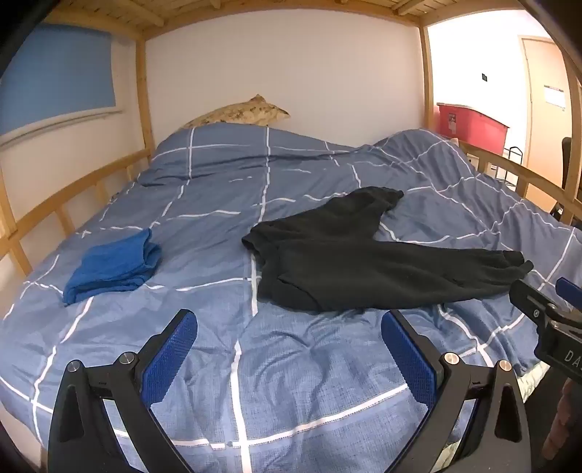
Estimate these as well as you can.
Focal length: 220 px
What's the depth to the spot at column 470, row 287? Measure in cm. 27.7 cm.
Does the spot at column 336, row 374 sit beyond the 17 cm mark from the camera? Yep.
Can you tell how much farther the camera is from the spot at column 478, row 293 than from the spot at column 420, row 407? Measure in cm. 9.5 cm.
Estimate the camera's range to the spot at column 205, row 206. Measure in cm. 62.3 cm.
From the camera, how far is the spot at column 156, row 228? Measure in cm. 54.4 cm.
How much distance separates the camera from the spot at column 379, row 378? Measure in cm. 20.4 cm.
